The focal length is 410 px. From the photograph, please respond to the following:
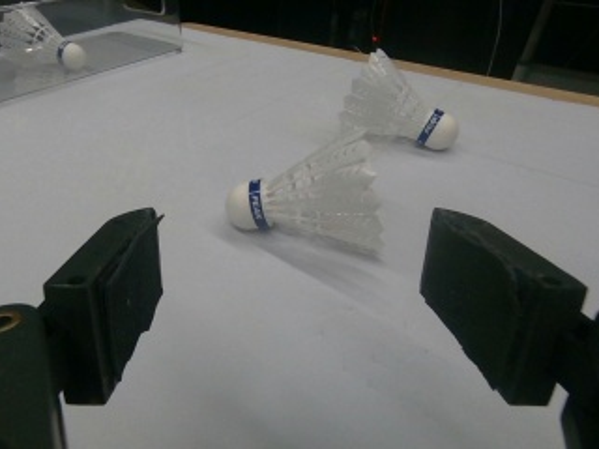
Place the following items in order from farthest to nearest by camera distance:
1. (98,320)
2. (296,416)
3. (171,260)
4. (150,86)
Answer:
(150,86) → (171,260) → (296,416) → (98,320)

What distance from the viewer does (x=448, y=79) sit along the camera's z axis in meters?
0.43

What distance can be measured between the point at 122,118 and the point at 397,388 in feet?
0.97

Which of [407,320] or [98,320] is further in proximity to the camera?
[407,320]

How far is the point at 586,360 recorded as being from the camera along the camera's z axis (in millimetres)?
70

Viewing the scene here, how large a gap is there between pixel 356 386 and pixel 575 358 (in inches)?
3.58

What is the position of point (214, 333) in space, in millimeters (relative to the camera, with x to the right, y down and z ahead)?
(-35, 45, 165)

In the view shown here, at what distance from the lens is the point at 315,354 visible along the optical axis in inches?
6.33

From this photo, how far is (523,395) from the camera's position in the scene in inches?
3.12

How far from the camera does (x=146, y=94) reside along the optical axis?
14.67 inches

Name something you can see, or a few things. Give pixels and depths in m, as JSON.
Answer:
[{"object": "tray", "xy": [51, 79], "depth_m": 0.371}]

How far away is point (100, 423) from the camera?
13.2 centimetres

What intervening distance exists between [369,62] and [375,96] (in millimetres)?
23

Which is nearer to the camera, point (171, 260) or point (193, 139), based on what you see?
point (171, 260)

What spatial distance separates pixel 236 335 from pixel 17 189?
18.3 cm

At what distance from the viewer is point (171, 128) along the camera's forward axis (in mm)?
317

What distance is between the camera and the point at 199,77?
0.41 meters

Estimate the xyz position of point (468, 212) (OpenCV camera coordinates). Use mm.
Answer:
(96, -7, 242)
